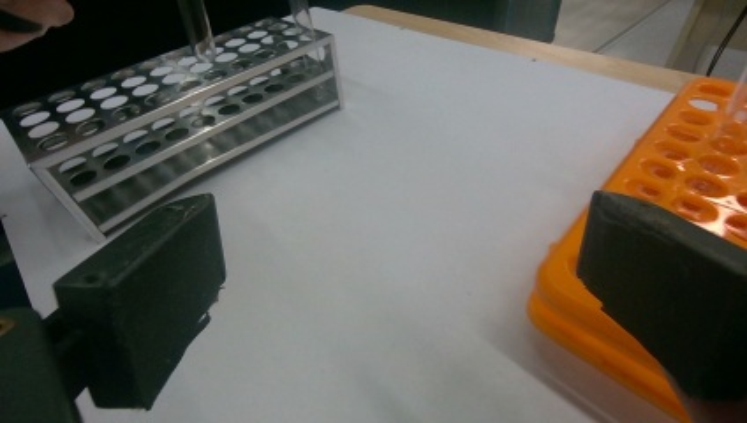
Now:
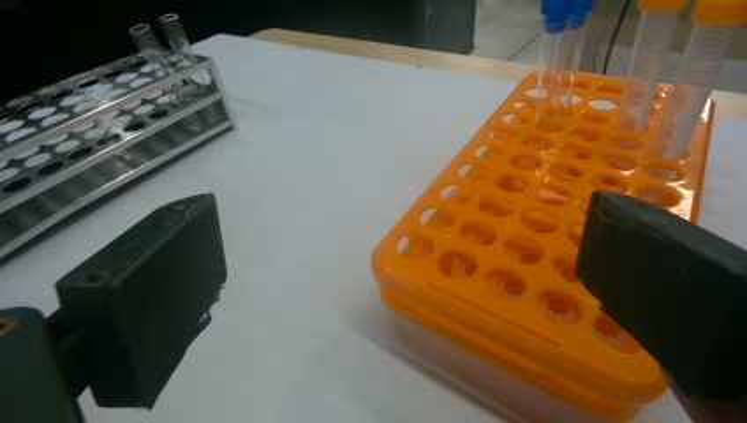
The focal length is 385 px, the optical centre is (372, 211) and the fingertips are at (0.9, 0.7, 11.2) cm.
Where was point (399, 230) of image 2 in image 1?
[567, 244]
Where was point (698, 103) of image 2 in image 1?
out of view
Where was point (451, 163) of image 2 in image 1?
[612, 176]
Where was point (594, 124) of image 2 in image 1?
out of view
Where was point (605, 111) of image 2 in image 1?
out of view
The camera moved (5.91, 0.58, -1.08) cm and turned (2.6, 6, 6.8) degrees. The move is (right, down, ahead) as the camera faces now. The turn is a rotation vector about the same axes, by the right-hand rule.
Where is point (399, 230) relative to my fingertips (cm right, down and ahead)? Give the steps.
In image 1: (567, 244)
Lens distortion: small
Without the rotation = (567, 244) rotated by (-2.6, -6, -6.8) degrees = (523, 240)
Disparity in x = 523 - 399 = 124 px
Pixels from centre = 523 - 372 = 151 px
Depth = (focal length * move right - pixels from centre * move ahead) / disparity = (385 * 5.91 - 151 * (-1.08)) / 124 = (2275.35 - (-163.08)) / 124 = 2438.43 / 124 = 19.7 cm
Right of the camera = (x - centre x) * depth / focal length = (399 - 372) * 19.7 / 385 = 1.4 cm
Down from the camera = (y - centre y) * depth / focal length = (230 - 211) * 19.7 / 385 = 1.0 cm
From the fingertips = (right, down, depth) - fingertips = (1.4, 1.0, 19.7) - (0.9, 0.7, 11.2) = (0.5, 0.3, 8.5) cm
Between the fingers? no
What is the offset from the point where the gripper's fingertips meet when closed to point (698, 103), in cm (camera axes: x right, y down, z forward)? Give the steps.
In image 1: out of view, so can't triangulate
Depth ≈ 19.3 cm
Right of the camera ≈ 16.5 cm
Down from the camera ≈ -5.5 cm
From the fingertips = (right, down, depth) - fingertips = (16.5, -5.5, 19.3) - (0.9, 0.7, 11.2) = (15.6, -6.2, 8.1) cm
Between the fingers? no
